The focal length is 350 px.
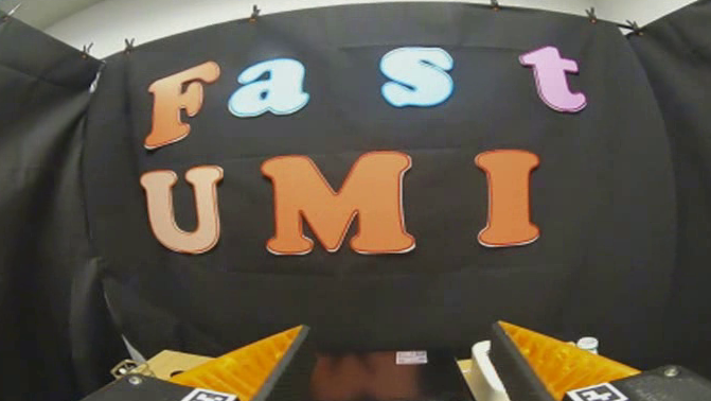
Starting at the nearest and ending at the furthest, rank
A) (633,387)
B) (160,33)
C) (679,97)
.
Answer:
(633,387) < (679,97) < (160,33)

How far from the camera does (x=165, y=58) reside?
992 millimetres

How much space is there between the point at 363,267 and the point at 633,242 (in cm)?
77.7

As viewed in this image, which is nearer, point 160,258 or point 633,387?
point 633,387

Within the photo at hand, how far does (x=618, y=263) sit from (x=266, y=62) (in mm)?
1223

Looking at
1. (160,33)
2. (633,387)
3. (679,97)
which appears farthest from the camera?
(160,33)

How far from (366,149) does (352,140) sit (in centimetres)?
4.5

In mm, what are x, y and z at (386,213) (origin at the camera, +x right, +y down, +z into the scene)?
(75, 37, 856)

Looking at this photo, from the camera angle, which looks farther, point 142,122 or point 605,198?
point 142,122

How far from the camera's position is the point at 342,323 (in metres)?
0.859

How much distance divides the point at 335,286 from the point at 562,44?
1053mm

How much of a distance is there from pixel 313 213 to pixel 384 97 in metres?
0.394

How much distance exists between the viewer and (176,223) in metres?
0.943

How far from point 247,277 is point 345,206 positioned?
1.166ft

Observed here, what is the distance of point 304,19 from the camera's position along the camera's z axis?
0.932 meters

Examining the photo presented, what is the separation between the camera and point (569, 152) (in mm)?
801

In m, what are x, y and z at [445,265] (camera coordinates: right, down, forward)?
(0.222, 0.187, 0.831)

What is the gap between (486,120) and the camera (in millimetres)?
839

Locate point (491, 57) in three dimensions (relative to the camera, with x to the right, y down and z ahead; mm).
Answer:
(366, -466, 845)

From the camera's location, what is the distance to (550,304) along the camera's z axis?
784mm

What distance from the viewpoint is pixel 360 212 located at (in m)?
0.864

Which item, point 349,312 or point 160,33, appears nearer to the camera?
point 349,312

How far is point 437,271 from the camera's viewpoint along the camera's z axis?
83.3 centimetres
